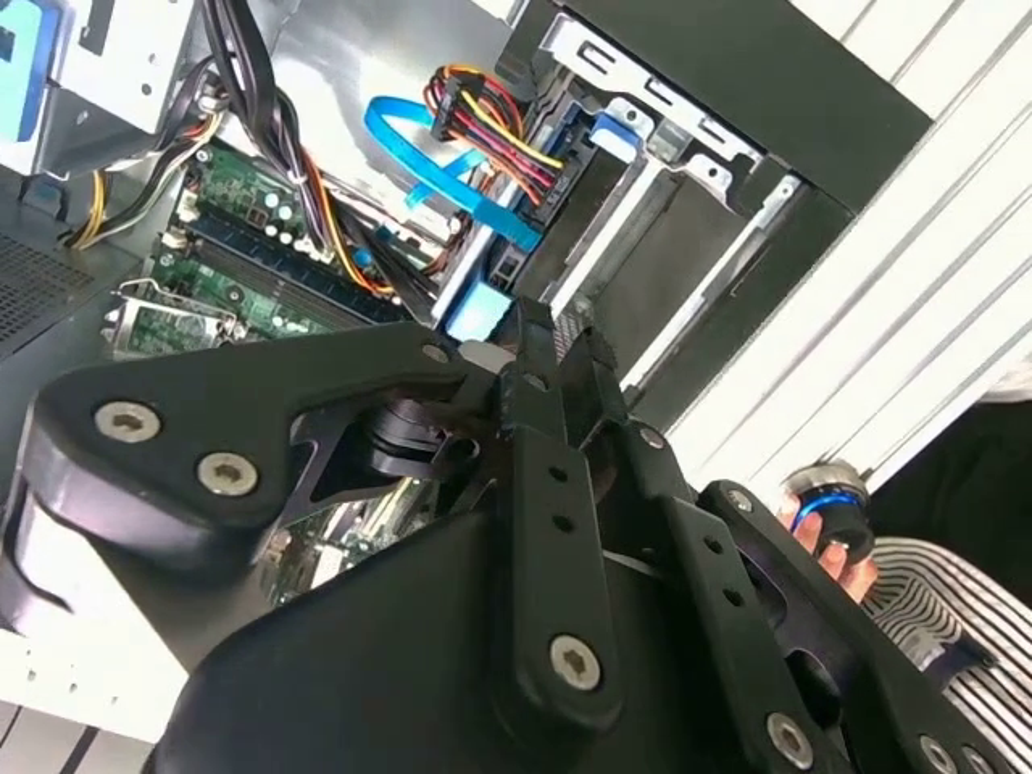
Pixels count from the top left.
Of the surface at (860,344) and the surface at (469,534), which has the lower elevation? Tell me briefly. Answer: The one that's lower is the surface at (860,344).
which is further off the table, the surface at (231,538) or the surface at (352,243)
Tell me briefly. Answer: Of the surface at (231,538) and the surface at (352,243), the surface at (231,538) is higher.
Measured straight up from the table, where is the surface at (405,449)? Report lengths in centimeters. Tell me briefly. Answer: Relative to the table, the height of the surface at (405,449) is 30.1 cm.
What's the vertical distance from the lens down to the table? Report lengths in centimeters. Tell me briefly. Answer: The lens's height over the table is 39.1 cm.
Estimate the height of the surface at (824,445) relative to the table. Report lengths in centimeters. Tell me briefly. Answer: The surface at (824,445) is 0.0 cm above the table.
